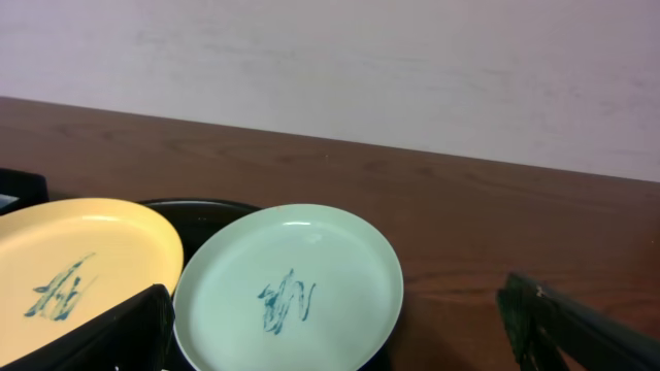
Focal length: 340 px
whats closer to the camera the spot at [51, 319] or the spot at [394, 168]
the spot at [51, 319]
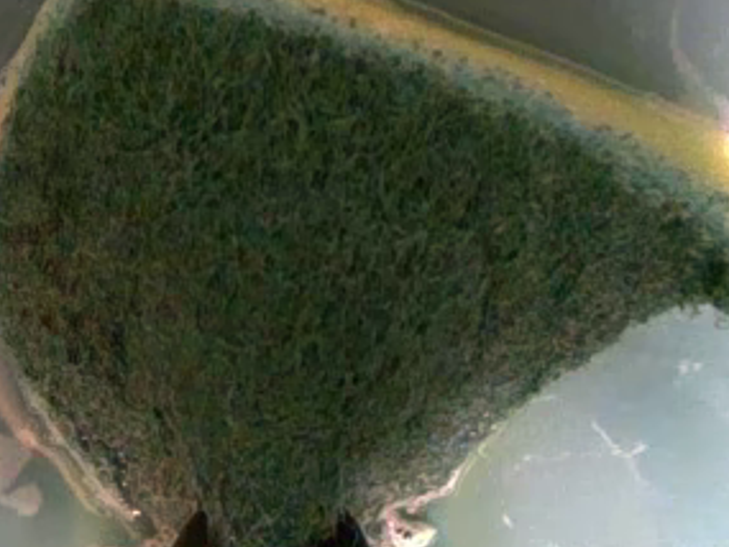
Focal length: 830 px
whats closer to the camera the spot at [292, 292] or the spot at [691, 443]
the spot at [292, 292]
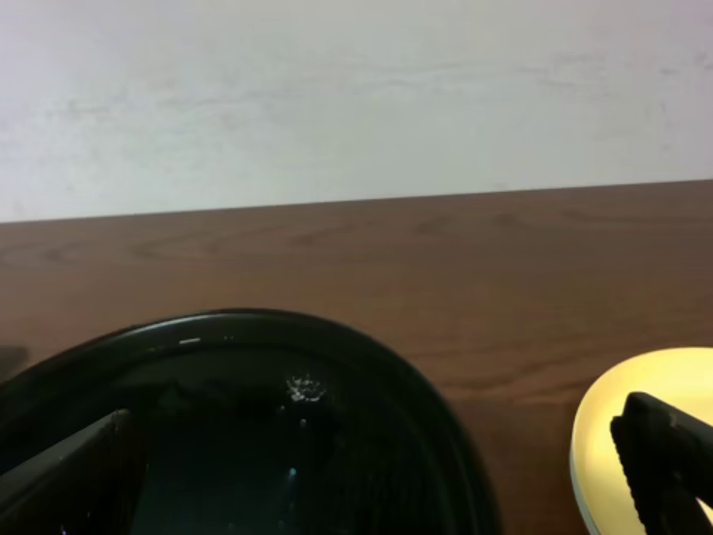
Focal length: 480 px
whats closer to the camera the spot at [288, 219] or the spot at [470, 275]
the spot at [470, 275]
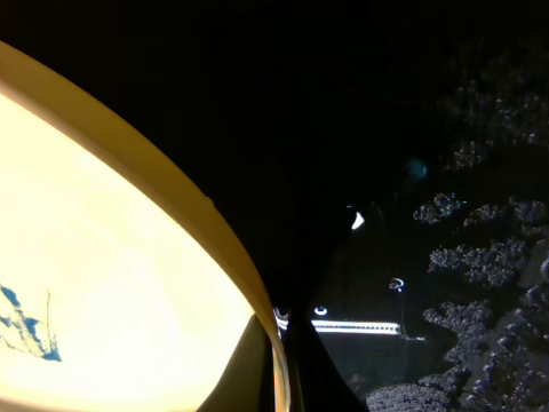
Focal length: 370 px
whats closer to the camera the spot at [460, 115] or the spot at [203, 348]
the spot at [460, 115]
